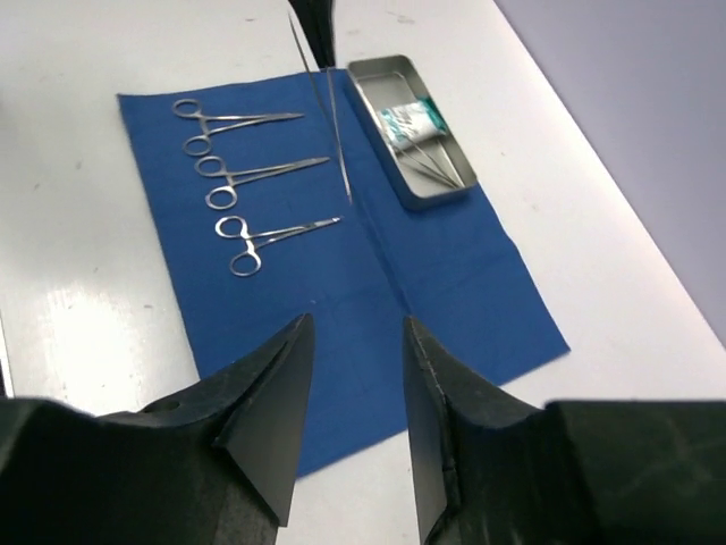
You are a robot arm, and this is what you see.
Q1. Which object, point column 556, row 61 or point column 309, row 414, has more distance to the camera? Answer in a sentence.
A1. It would be point column 556, row 61.

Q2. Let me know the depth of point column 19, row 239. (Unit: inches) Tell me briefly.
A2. Maybe 15.5 inches.

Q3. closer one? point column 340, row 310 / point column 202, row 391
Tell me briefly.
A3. Looks like point column 202, row 391.

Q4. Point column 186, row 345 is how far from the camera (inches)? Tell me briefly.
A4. Depth: 15.4 inches.

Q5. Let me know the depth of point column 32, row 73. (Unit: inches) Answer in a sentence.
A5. Point column 32, row 73 sits about 18.1 inches away.

